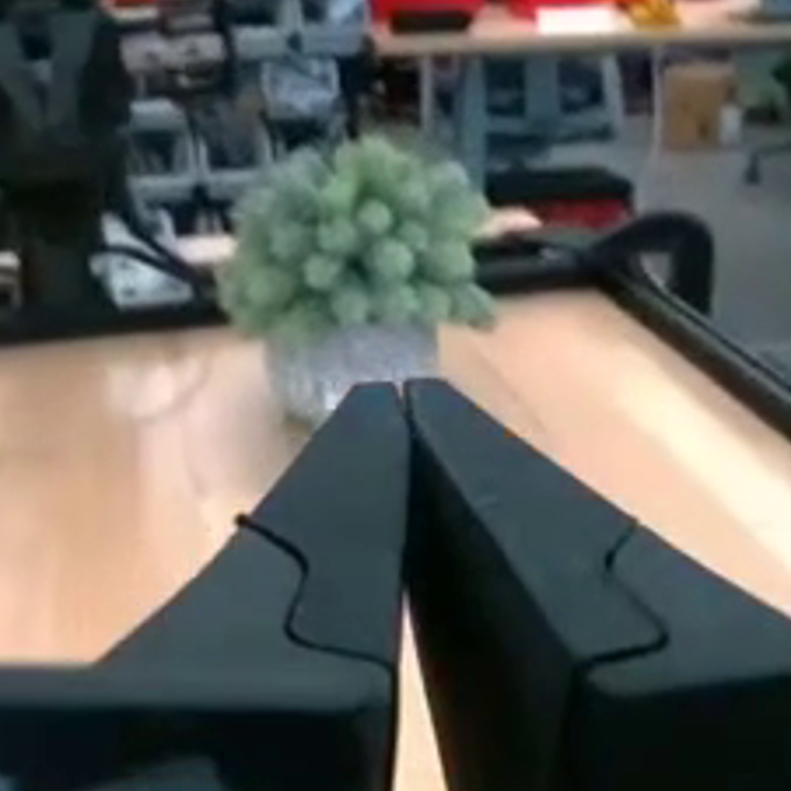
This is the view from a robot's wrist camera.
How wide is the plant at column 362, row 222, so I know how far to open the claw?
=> 12.2 centimetres
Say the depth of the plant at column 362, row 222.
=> 54.2 centimetres
